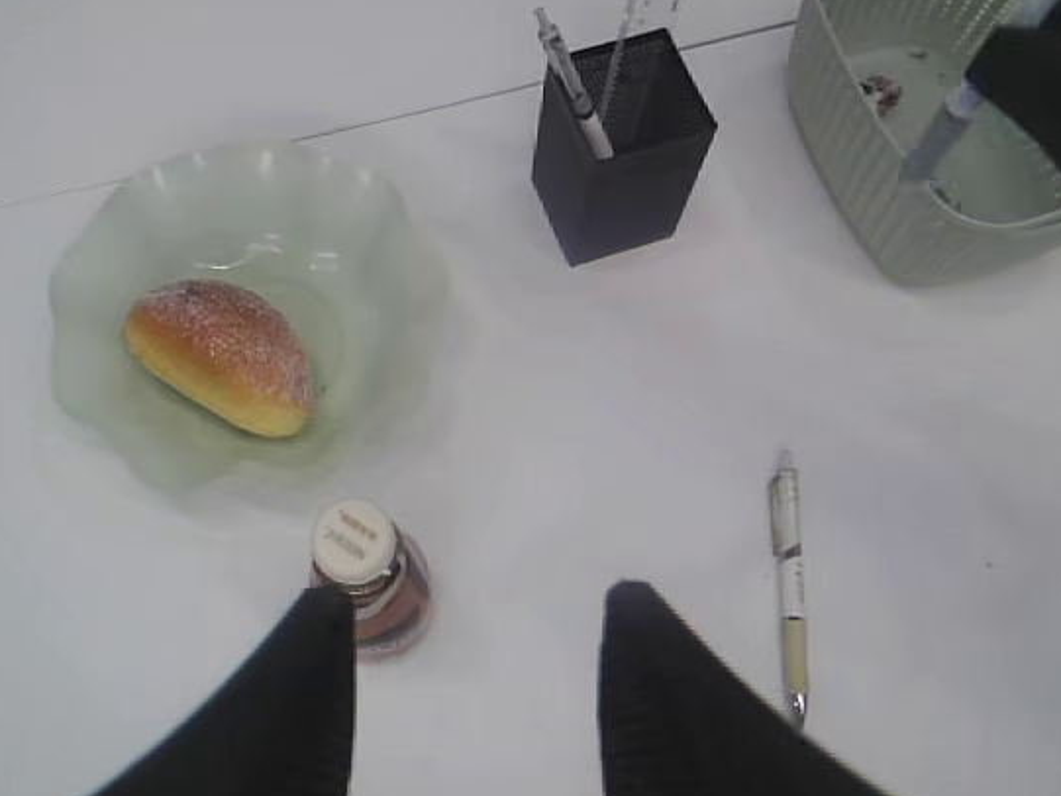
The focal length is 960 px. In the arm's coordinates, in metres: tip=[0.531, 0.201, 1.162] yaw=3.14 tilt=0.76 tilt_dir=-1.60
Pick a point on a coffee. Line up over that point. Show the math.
Coffee: pixel (363, 575)
Spot straight below the gripper: (443, 763)
Offset right in the picture ≈ -0.033 m
Offset up in the picture ≈ 0.062 m
Picture right, in the arm's axes = (cos(yaw), sin(yaw)) = (cos(3.14), sin(3.14)) = (-1.000, 0.002)
Picture up, in the arm's axes = (-sin(yaw), cos(yaw)) = (-0.002, -1.000)
Move = offset right · picture right + offset up · picture up = -0.033 · (-1.000, 0.002) + 0.062 · (-0.002, -1.000) = (0.033, -0.062) m
Target = tip + move = (0.531, 0.201) + (0.033, -0.062) = (0.564, 0.139) m
Length of the move = √(0.033² + (-0.062)²) = 0.070 m
Lined up to begin with (within 0.02 m)? 0.070 ≥ 0.02, so no
